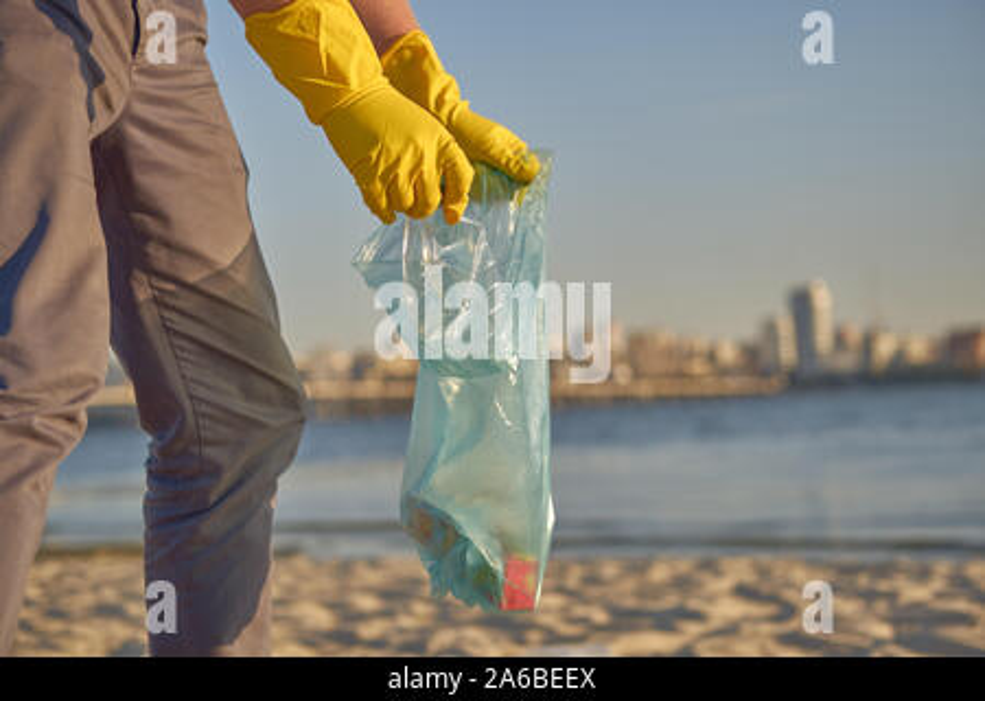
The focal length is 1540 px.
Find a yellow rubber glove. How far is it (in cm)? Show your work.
Pixel: (454, 108)
Edge pixels: (390, 47), (532, 178)
Apparent span = sqrt((532 - 390)^2 + (178 - 47)^2) = 193 px
True span ≈ 22.0 cm
Depth = focal length * true span / apparent span = 1540 * 22.0 / 193 = 175.5 cm
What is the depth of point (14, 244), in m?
1.314
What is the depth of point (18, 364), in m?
1.285
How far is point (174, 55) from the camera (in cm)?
151.2
